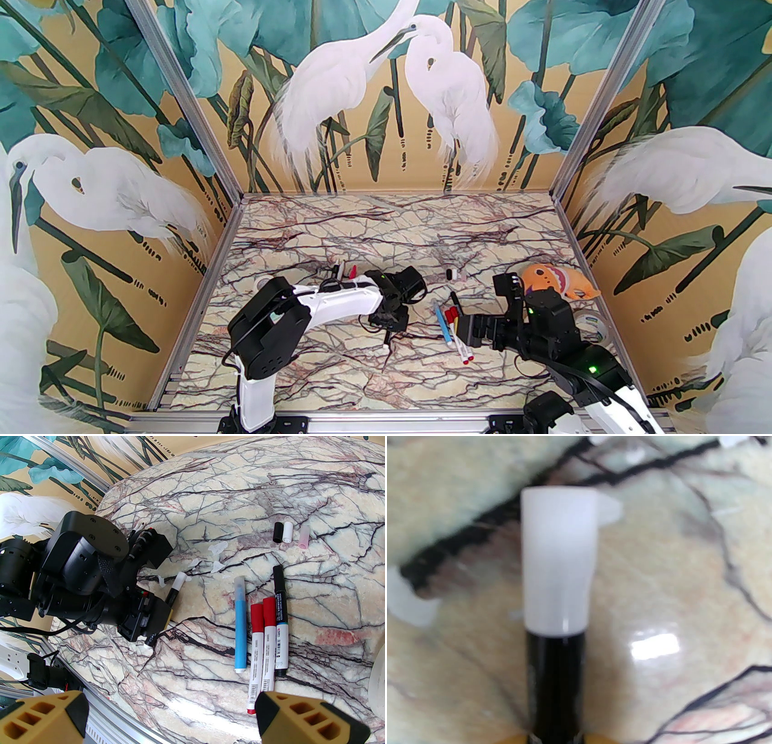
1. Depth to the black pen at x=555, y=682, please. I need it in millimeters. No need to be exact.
Roughly 69 millimeters.
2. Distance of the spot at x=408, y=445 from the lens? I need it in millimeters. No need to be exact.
Roughly 63 millimeters.
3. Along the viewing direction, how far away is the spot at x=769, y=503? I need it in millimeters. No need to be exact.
Roughly 76 millimeters.
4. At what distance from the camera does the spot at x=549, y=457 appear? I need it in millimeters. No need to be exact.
Roughly 68 millimeters.
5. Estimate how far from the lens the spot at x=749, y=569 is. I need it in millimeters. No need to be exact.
Roughly 81 millimeters.
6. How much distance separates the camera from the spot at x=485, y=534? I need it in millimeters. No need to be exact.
Roughly 72 millimeters.
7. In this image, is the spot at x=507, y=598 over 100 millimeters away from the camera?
No.
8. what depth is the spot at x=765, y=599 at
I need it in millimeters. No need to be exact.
Roughly 85 millimeters.
